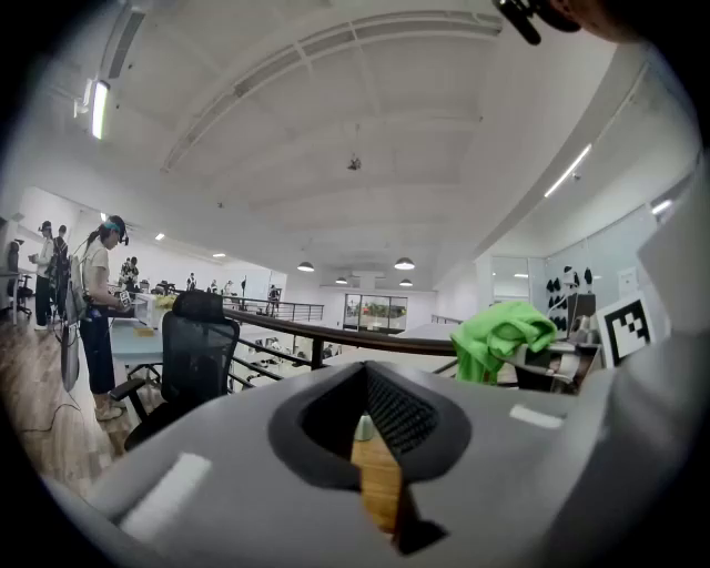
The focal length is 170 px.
**Question:** What's the distance from my viewpoint to the point at x=489, y=230? No need to be exact. Tell me briefly.
**Answer:** Roughly 1.8 m from the viewpoint.

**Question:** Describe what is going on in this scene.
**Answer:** This is a wide fisheye view of a bright, white-walled room with a railing and hanging lamps. A black gripper is in the foreground, with a bright green cloth to the right and a black office chair to the left. On the left, a person wearing gear on their head stands at a table, with other people further back.

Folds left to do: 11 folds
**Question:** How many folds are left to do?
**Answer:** 11 folds

**Question:** Figure out whether the point at x=513, y=269 or the point at x=386, y=251 is nearer the camera. Answer in a sentence.
**Answer:** It looks like the point at x=513, y=269 is nearer.

**Question:** How far is it from the point at x=472, y=304 over to the cloth near x=500, y=340? No need to be exact. Tell me briefly.
**Answer:** roughly 3.8 m

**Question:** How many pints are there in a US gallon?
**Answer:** 8 pints

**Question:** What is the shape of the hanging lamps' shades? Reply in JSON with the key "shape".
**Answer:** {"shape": "dome"}

**Question:** Depth estimate for the point at x=432, y=246, please. No need to be exact. Tell me briefly.
**Answer:** Roughly 5.2 m.

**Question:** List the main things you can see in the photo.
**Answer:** A black gripper, a green cloth, a black office chair, a railing, people, ceiling lights and a black-and-white printed marker.

